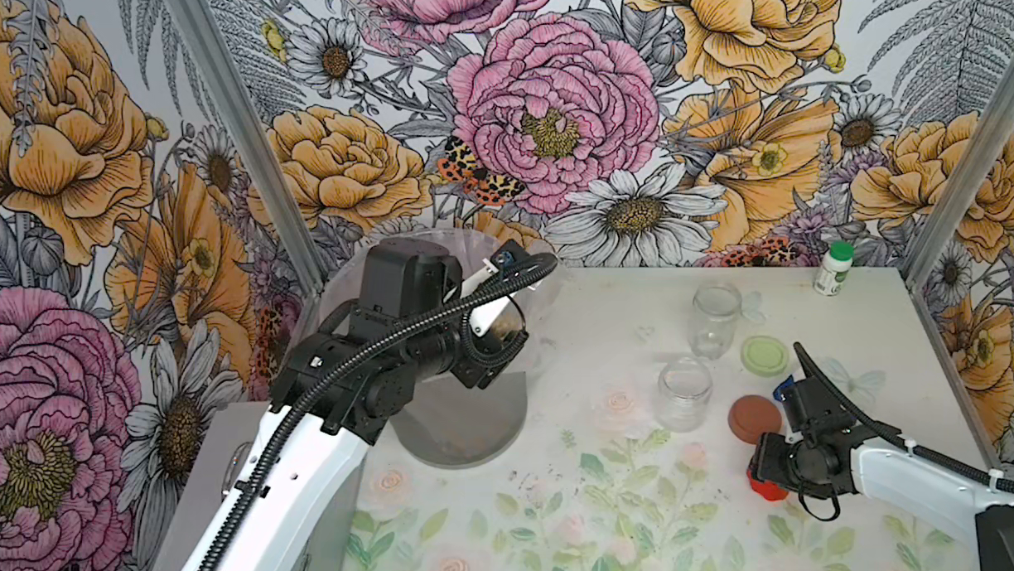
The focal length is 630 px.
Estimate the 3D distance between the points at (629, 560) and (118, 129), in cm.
84.6
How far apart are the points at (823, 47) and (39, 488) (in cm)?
112.0
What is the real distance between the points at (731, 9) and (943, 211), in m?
0.559
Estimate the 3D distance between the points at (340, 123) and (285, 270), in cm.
31.5
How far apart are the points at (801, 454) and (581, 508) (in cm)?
33.6
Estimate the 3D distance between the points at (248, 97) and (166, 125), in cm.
17.8
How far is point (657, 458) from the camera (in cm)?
98.5
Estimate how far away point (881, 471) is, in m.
0.623
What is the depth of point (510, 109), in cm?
100.9
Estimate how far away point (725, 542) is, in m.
0.899
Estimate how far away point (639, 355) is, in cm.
112.6
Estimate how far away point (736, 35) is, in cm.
92.3
